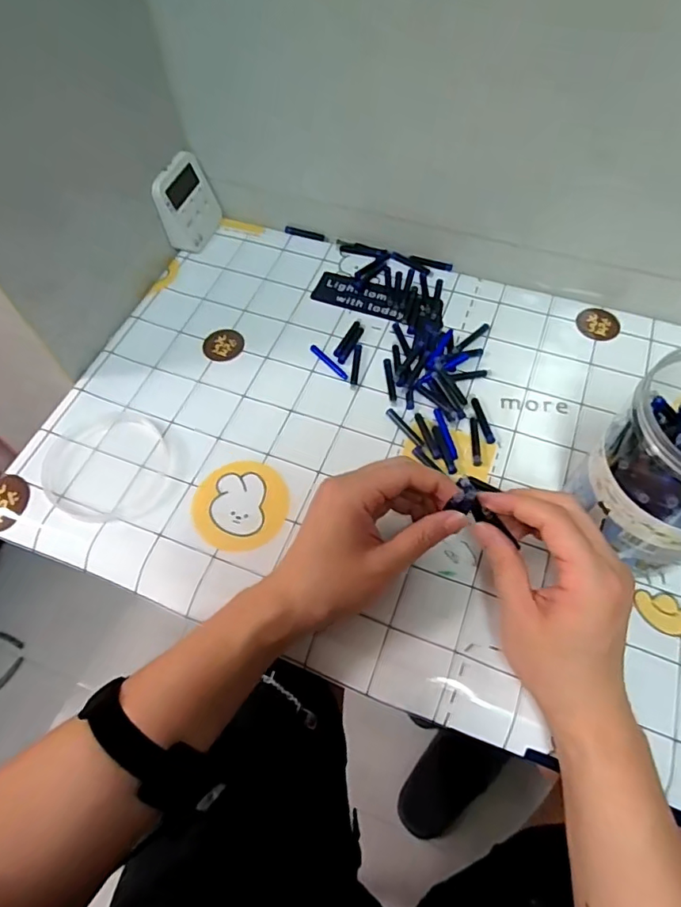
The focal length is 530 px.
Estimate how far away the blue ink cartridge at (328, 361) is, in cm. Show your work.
Endpoints: (310, 346), (348, 379)
Physical size: about 4.8 cm
Size in pixels = sqrt((348 - 310)^2 + (379 - 346)^2) = 50 px
Depth = focal length * physical size / size in pixels = 530 * 4.8 / 50 = 50.9 cm
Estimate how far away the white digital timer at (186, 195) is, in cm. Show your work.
Endpoints: (167, 166), (203, 248)
Physical size: about 9.7 cm
Size in pixels = sqrt((203 - 167)^2 + (248 - 166)^2) = 90 px
Depth = focal length * physical size / size in pixels = 530 * 9.7 / 90 = 57.1 cm
